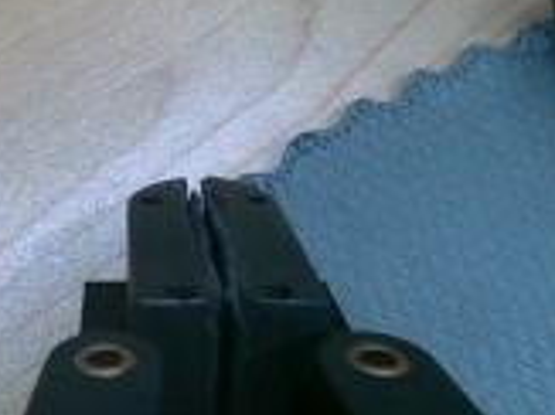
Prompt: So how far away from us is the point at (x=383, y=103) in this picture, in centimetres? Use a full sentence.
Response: The distance from the camera to the point at (x=383, y=103) is 12.4cm.

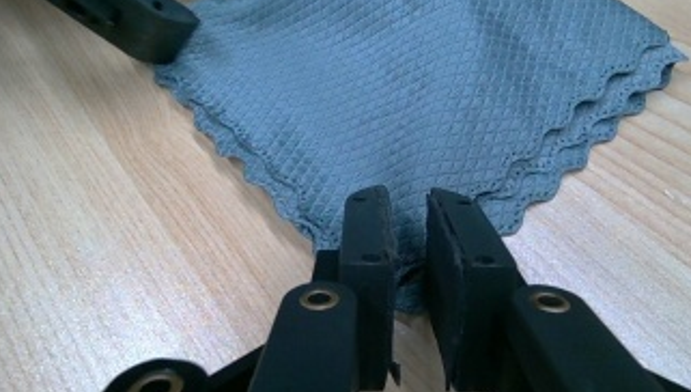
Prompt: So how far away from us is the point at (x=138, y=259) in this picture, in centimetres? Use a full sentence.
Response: The distance from the camera to the point at (x=138, y=259) is 12.1cm.

